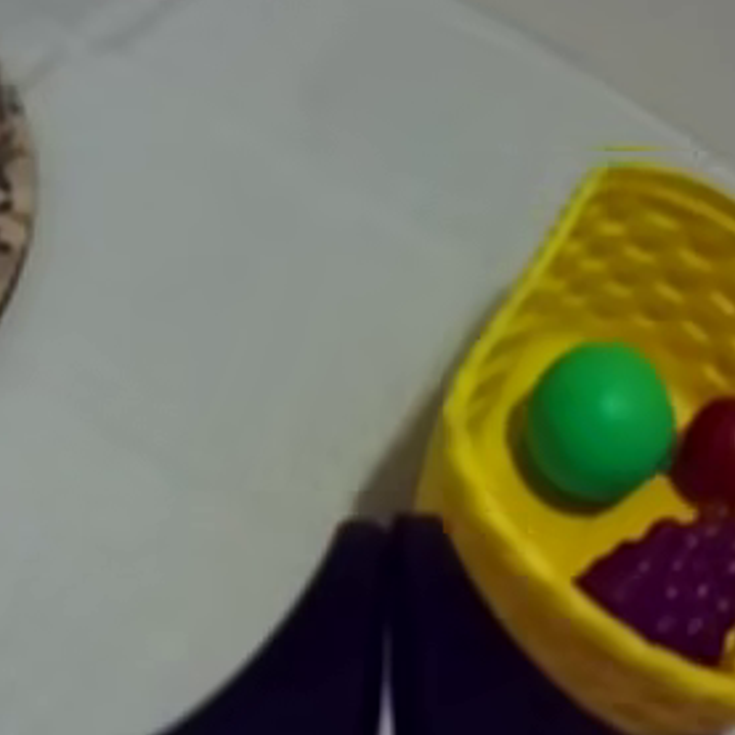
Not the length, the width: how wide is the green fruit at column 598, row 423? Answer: 6.3 centimeters.
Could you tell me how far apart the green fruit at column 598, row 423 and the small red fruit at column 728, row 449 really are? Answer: 7.2 centimeters.
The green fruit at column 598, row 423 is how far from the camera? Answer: 41.3 centimeters.
